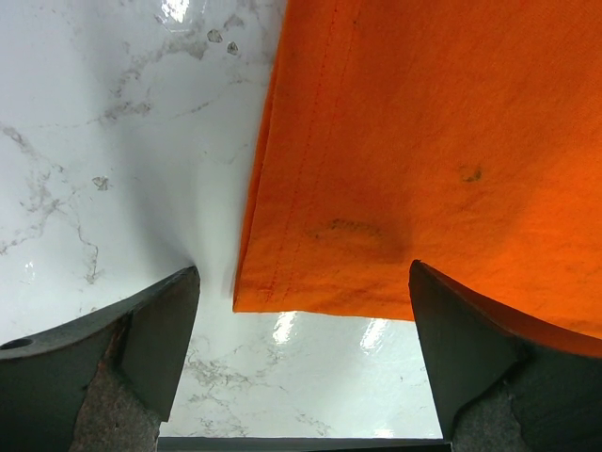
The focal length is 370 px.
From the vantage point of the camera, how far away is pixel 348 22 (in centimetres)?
9.9

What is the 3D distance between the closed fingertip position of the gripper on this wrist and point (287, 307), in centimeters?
2.6

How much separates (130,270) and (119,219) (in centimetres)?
2.6

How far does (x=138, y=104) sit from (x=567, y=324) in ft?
0.758

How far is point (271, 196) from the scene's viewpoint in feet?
0.427

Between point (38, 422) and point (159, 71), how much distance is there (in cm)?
8.8

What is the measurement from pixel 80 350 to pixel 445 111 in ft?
0.386

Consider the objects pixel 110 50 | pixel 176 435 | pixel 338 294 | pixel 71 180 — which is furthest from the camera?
pixel 176 435

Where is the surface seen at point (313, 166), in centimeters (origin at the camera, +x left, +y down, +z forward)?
(-0.2, -2.1, 12.5)

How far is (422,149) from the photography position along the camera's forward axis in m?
0.125

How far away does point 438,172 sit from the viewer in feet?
0.433

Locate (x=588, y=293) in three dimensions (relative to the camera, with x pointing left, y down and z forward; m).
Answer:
(-0.143, 0.033, 0.185)

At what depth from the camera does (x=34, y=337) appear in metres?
0.080

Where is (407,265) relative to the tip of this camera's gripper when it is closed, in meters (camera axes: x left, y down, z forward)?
(-0.045, -0.002, 0.010)

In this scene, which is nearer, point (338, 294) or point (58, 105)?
point (58, 105)

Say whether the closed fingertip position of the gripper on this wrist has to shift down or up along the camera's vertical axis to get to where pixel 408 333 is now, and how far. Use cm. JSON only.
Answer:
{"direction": "down", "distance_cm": 3.7}

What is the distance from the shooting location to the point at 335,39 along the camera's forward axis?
0.334 feet

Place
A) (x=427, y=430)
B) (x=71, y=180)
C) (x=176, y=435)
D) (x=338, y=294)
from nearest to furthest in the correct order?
(x=71, y=180) < (x=338, y=294) < (x=176, y=435) < (x=427, y=430)

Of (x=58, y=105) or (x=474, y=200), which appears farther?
(x=474, y=200)

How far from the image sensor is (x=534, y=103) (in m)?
0.119

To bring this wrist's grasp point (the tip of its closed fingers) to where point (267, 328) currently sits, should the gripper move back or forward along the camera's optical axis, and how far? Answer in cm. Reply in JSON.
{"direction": "forward", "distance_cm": 2.9}

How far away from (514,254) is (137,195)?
0.511 feet

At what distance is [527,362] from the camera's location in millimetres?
69

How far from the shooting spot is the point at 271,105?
113mm

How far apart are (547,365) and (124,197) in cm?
12.7

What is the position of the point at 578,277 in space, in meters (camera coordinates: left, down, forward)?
(-0.131, 0.024, 0.176)

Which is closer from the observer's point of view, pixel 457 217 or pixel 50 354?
pixel 50 354
